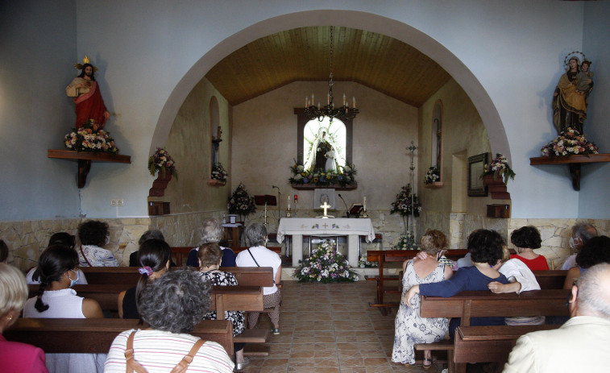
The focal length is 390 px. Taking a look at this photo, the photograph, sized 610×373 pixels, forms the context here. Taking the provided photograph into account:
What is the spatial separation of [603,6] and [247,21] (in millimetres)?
4307

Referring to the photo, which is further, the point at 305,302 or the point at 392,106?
the point at 392,106

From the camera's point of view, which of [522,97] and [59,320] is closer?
[59,320]

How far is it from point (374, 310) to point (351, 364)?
68.5 inches

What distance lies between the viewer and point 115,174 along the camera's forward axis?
193 inches

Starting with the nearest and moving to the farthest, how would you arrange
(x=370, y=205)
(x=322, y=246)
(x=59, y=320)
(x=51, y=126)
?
(x=59, y=320) → (x=51, y=126) → (x=322, y=246) → (x=370, y=205)

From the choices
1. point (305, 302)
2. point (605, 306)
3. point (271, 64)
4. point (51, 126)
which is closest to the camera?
point (605, 306)

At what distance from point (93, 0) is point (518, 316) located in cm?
570

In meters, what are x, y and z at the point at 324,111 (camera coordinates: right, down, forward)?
(0.37, -1.44, 7.43)

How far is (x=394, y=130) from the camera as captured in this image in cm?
1055

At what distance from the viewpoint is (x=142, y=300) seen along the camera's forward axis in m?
1.50

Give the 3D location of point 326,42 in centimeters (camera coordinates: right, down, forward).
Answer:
(44, -293, 787)

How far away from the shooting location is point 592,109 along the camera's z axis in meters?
4.71

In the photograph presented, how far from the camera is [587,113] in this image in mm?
4789

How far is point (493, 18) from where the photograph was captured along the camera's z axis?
5004 mm

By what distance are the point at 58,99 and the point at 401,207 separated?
25.7ft

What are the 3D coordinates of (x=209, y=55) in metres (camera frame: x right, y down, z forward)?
(-1.25, -1.71, 5.03)

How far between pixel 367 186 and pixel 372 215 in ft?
2.62

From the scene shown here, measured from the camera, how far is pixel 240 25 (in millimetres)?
4910

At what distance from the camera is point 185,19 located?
4969 mm

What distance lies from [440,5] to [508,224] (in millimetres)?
2958

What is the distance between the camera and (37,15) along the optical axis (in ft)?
13.4

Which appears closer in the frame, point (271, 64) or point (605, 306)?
point (605, 306)
